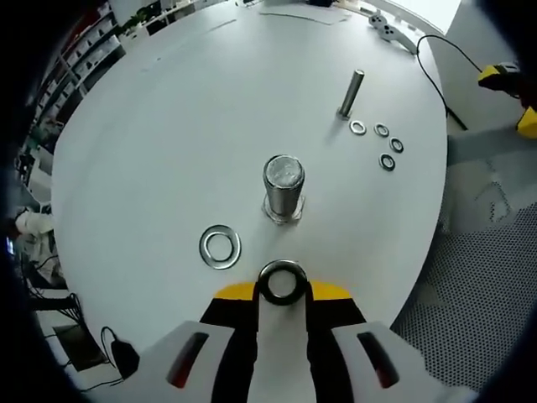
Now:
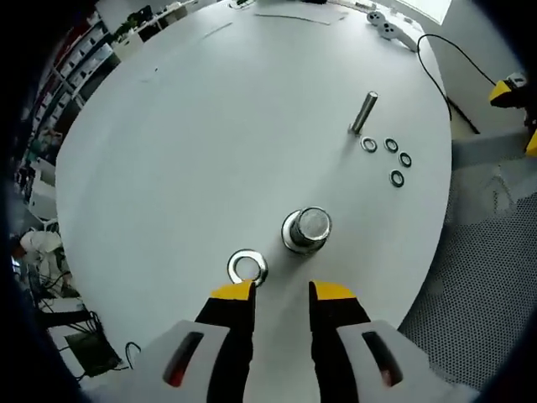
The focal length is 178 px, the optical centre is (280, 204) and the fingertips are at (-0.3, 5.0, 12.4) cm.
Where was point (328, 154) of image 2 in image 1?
[315, 137]
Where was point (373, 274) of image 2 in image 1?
[361, 264]
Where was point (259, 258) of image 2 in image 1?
[232, 234]
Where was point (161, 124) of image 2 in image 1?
[156, 108]
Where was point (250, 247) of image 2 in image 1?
[223, 223]
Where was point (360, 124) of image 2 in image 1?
[348, 106]
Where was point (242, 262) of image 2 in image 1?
[214, 239]
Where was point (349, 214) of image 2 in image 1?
[334, 194]
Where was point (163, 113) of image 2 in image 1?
[159, 99]
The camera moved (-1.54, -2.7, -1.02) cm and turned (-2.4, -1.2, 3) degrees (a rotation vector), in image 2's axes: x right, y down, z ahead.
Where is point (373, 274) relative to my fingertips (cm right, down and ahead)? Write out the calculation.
Match in image 1: (361, 264)
Lens distortion: too large to triangulate
Depth by eye ≈ 14.1 cm
Right of the camera ≈ 8.8 cm
Down from the camera ≈ 6.6 cm
Offset = (right, down, depth) − fingertips = (8.8, 6.6, 14.1) − (-0.3, 5.0, 12.4) = (9.1, 1.6, 1.7) cm
Between the fingers? no
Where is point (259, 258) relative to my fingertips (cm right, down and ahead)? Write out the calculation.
Match in image 1: (232, 234)
Lens distortion: small
Corrected for the turn = (232, 234) rotated by (2.4, 1.2, -3) degrees = (238, 229)
Shift in y = 229 − 258 = -29 px
Pixels from centre = 229 − 204 = 25 px
Depth = (focal length × move down − pixels from centre × move ahead) ÷ shift = (178 × (-2.7) − 25 × (-1.02)) ÷ (-29) = (-480.6 − (-25.5)) ÷ (-29) = -455.1 ÷ (-29) = 15.7 cm
Right of the camera = (x − centre x) × depth ÷ focal length = (259 − 280) × 15.7 ÷ 178 = -1.9 cm
Down from the camera = (y − centre y) × depth ÷ focal length = (258 − 204) × 15.7 ÷ 178 = 4.8 cm
Offset = (right, down, depth) − fingertips = (-1.9, 4.8, 15.7) − (-0.3, 5.0, 12.4) = (-1.6, -0.2, 3.3) cm
Between the fingers? no
